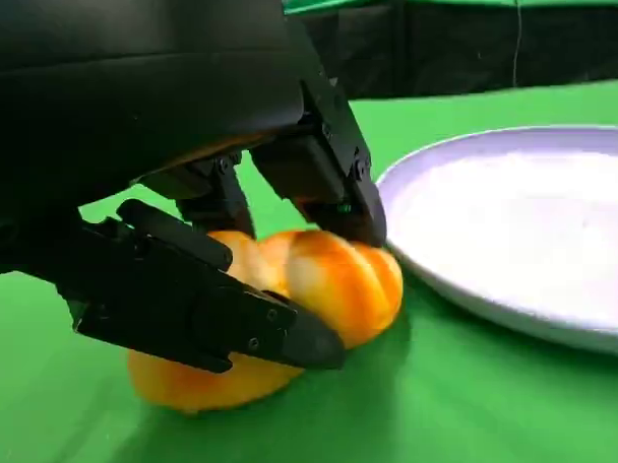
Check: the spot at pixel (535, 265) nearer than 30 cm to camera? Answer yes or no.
yes

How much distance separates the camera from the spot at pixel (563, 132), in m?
0.264 m

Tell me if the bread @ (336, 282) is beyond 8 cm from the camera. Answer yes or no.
yes

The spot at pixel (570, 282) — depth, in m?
0.175 m

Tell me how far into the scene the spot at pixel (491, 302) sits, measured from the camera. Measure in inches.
5.5 in

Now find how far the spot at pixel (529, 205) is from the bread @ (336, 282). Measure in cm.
16.6 cm

